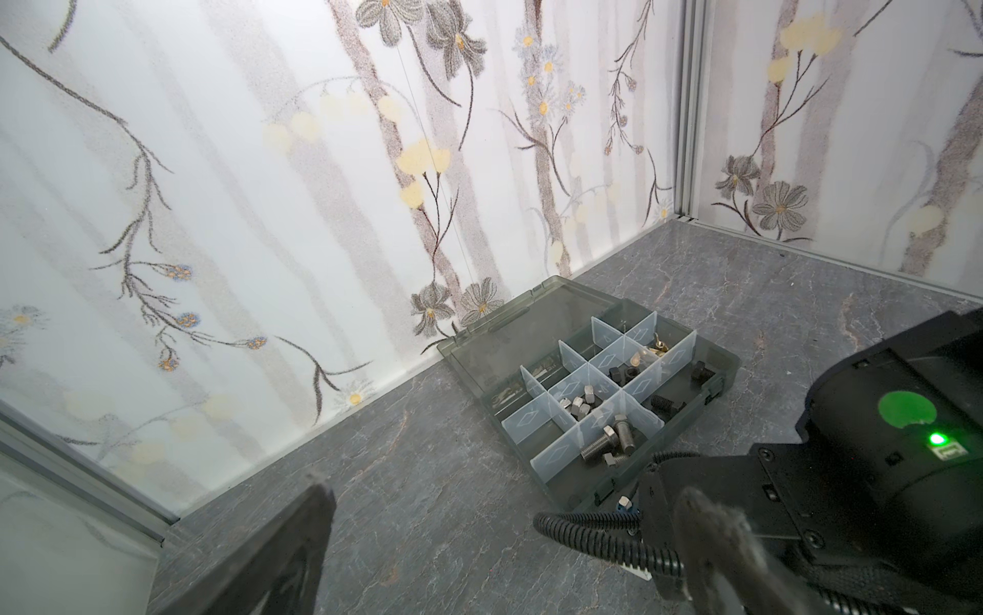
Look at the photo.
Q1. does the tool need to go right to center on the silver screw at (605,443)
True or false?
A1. True

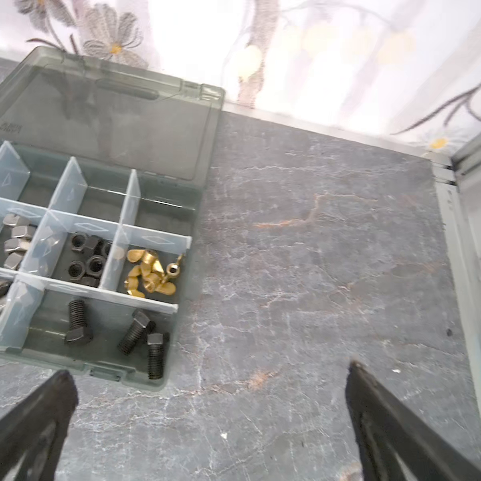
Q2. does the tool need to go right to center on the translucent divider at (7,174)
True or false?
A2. False

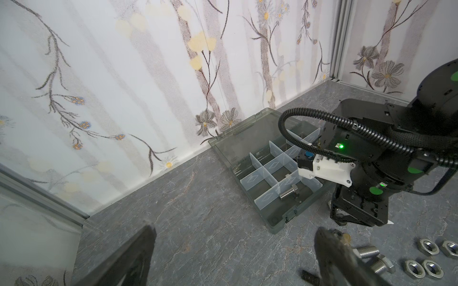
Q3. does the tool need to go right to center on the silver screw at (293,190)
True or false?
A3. True

